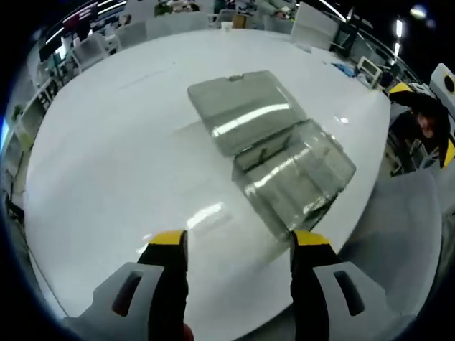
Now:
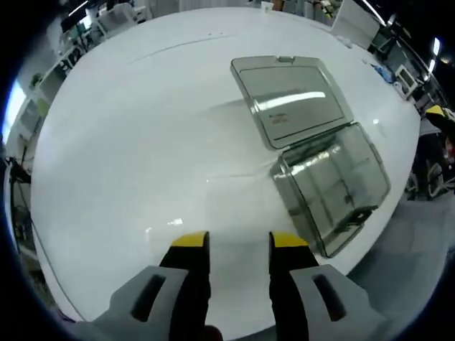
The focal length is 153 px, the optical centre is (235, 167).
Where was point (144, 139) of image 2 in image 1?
[125, 164]
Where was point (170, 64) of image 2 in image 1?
[140, 95]
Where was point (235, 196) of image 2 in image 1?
[205, 201]
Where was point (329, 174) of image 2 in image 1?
[290, 170]
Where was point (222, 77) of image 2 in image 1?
[185, 102]
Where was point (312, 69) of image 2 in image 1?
[261, 81]
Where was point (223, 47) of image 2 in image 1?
[185, 73]
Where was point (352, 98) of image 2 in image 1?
[309, 99]
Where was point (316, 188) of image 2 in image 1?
[278, 184]
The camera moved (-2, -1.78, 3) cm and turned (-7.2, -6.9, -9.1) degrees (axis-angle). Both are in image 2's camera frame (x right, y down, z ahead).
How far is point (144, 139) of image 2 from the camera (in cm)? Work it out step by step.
In image 1: (125, 164)
Lens distortion: too large to triangulate
Depth by eye ≈ 18.2 cm
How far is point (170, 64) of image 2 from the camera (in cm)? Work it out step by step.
In image 1: (140, 95)
Lens distortion: too large to triangulate
Depth by eye ≈ 24.7 cm
